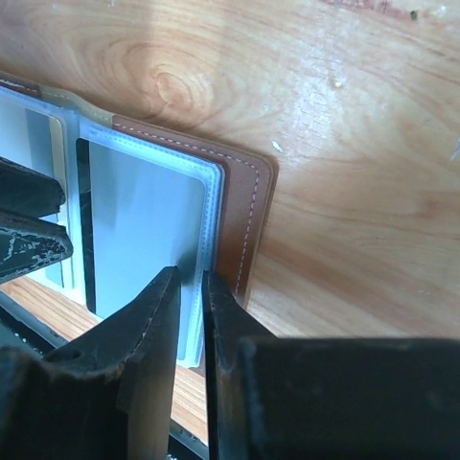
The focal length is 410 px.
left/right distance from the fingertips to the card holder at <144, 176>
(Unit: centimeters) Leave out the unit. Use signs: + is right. -1.6
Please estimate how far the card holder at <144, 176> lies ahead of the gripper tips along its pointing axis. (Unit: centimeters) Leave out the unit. 2.4
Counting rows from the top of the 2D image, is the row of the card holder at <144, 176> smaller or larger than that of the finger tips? smaller
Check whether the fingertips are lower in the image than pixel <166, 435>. no
